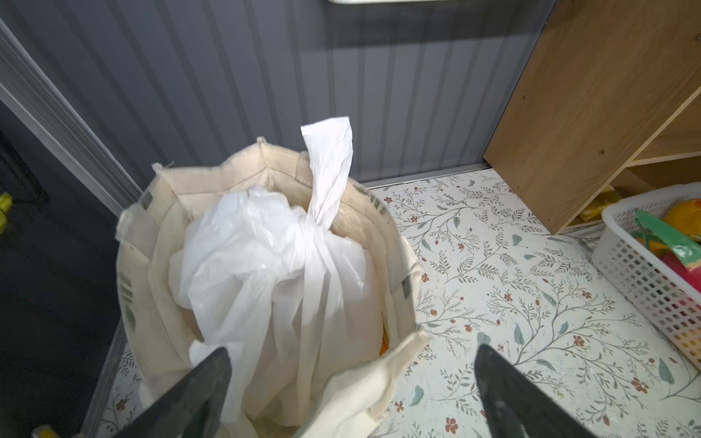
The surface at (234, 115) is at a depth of 45.5 centimeters.
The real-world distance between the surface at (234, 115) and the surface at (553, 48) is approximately 60.4 centimeters.
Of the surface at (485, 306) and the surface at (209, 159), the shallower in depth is the surface at (485, 306).
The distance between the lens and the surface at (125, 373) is 37.1 centimeters.
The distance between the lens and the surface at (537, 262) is 47.0 centimeters.
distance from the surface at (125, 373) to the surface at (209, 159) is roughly 36.2 centimeters
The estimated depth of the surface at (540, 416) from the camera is 6.3 centimeters.
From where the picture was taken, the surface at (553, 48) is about 45.7 centimeters away.
